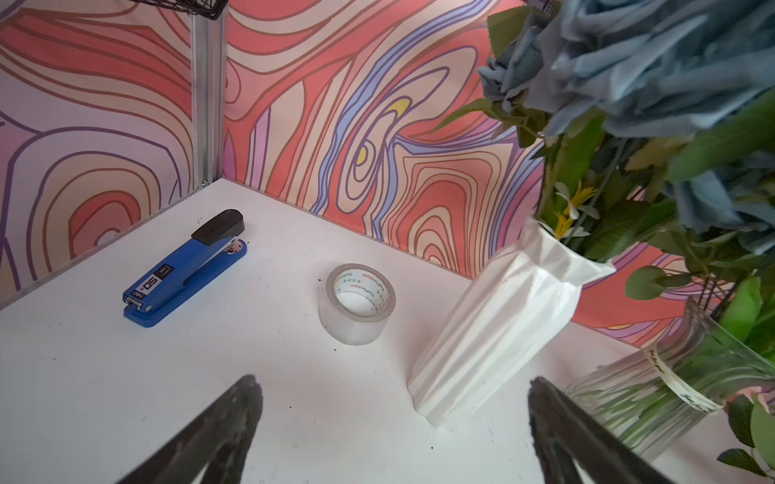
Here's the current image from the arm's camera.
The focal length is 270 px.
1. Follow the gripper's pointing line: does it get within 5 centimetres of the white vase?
nope
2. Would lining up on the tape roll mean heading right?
nope
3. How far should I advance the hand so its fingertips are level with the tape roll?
26.8 centimetres
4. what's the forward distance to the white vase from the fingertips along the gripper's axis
9.8 centimetres
